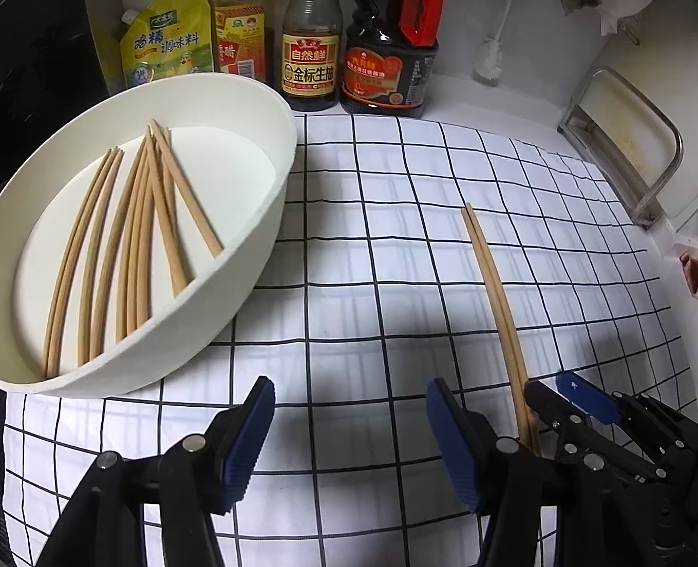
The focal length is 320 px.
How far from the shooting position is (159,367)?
0.131m

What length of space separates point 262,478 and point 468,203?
0.265 meters

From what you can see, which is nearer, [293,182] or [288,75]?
[293,182]

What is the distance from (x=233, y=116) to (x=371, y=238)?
16.6 cm

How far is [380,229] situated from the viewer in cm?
23.8

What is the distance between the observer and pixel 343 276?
0.701 feet

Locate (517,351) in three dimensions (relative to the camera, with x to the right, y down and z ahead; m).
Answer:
(0.118, 0.046, 0.194)

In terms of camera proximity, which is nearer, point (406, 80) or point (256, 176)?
point (256, 176)

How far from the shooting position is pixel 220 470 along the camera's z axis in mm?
66

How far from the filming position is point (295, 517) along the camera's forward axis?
0.133 metres

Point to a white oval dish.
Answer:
(249, 277)

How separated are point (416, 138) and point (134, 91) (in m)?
0.291

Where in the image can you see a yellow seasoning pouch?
(167, 41)

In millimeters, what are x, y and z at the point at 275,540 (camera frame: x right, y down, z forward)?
(-40, 136, 123)

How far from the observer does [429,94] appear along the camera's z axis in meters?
0.376

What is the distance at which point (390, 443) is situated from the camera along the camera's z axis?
0.160 meters

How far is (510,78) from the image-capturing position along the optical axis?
1.157 feet

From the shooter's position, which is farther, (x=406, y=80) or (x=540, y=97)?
(x=540, y=97)

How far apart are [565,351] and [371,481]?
17.6cm
